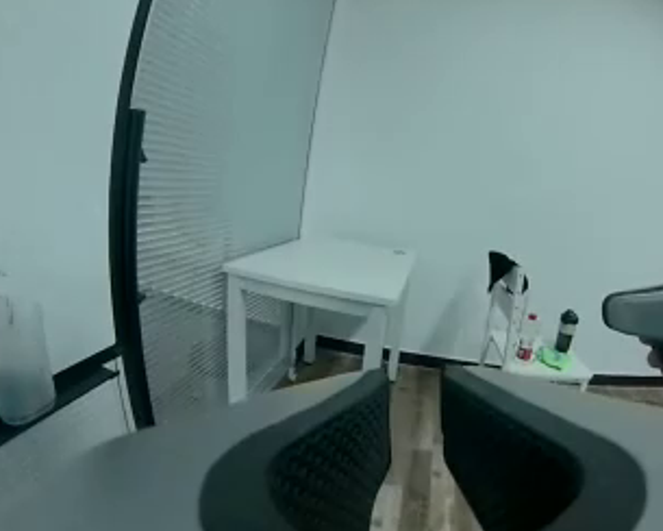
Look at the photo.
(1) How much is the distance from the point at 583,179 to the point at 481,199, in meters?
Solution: ~0.66 meters
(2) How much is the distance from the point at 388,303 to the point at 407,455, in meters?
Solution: ~0.80 meters
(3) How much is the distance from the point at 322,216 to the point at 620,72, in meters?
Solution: ~2.11 meters
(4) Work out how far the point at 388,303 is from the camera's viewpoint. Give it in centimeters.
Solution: ~101 centimeters
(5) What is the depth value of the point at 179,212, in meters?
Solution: ~0.92 meters
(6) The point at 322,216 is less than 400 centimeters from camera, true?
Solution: yes
